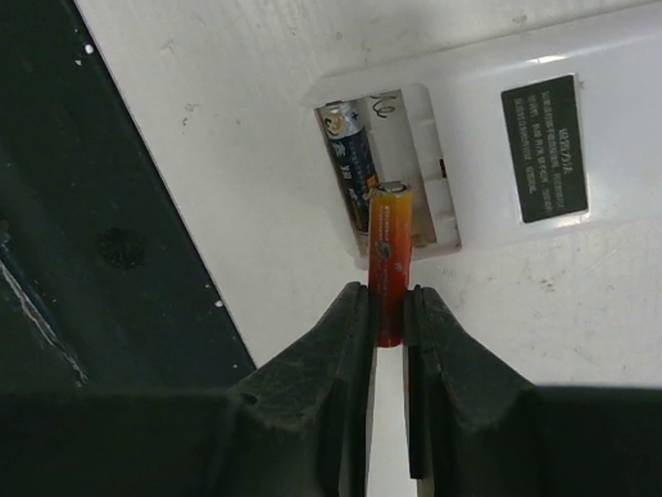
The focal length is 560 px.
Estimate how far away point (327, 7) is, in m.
0.138
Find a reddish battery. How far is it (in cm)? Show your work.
Pixel: (390, 195)
Edge pixels: (388, 346), (391, 183)
Size in the image = √((391 − 388)² + (346 − 183)²) = 163 px
True size ≈ 4.2 cm
Depth = focal length × true size / size in the image = 560 × 4.2 / 163 = 14.4 cm
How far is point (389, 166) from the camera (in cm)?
14.1
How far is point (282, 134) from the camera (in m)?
0.155
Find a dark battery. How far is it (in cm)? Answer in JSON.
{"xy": [349, 144], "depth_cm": 13.9}
